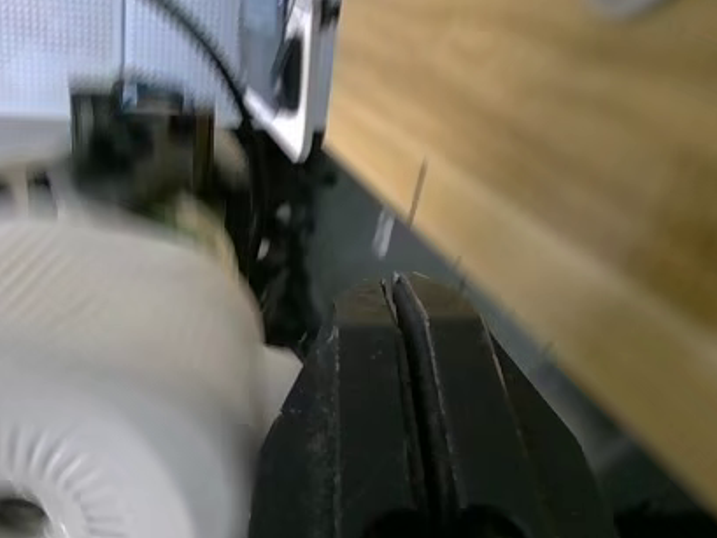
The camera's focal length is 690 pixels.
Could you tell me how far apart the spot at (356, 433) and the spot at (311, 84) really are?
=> About 896 millimetres.
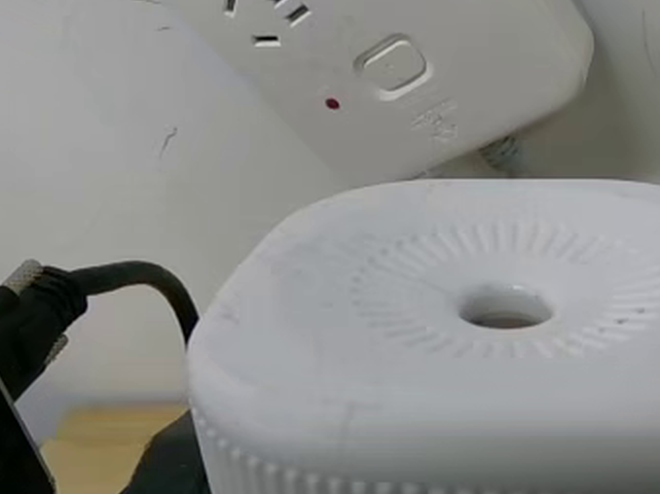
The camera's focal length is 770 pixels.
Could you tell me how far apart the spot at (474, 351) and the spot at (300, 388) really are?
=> About 14 millimetres.
